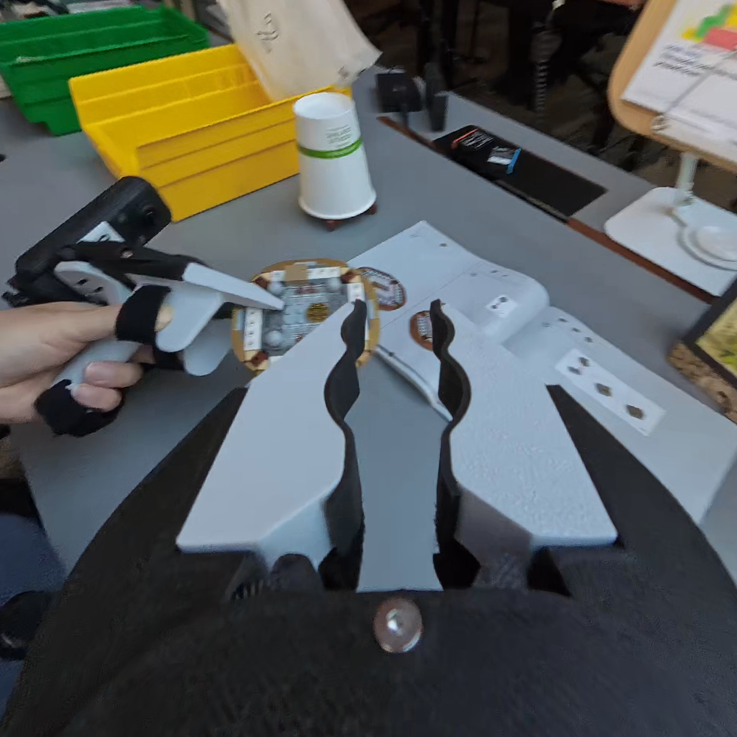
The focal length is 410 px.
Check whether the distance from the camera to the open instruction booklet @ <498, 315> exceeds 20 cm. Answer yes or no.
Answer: Yes
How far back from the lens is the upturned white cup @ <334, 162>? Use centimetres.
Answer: The camera is separated from the upturned white cup @ <334, 162> by 42.8 cm.
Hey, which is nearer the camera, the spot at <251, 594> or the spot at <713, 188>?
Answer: When the spot at <251, 594> and the spot at <713, 188> are compared by distance to the camera, the closer is the spot at <251, 594>.
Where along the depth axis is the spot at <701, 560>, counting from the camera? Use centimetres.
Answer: The camera's distance to the spot at <701, 560> comes out to 5.8 cm.
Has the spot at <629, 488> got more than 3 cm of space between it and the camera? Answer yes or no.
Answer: Yes
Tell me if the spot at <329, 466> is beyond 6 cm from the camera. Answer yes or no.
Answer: Yes
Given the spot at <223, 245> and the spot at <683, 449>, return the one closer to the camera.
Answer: Measured from the camera, the closer of the spot at <223, 245> and the spot at <683, 449> is the spot at <683, 449>.
